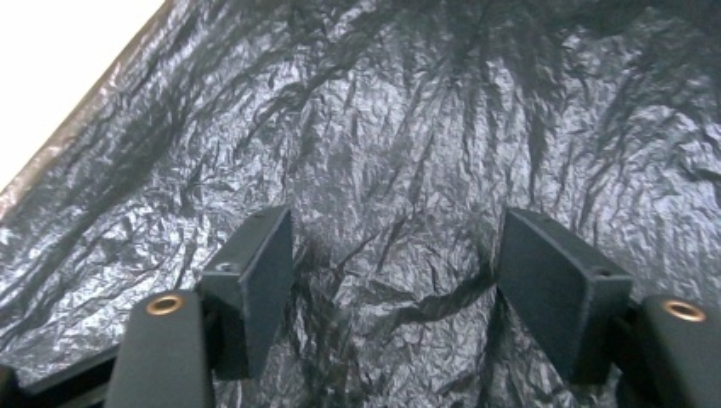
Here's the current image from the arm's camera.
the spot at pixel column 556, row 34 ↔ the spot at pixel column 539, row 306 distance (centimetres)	13
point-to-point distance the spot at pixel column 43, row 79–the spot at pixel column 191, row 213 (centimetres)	10
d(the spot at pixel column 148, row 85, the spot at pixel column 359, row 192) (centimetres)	10
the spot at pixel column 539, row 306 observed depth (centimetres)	8
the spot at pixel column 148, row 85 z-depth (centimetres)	15
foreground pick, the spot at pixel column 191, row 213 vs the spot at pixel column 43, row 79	spot at pixel column 191, row 213
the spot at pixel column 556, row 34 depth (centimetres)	16
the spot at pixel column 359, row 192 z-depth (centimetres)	14
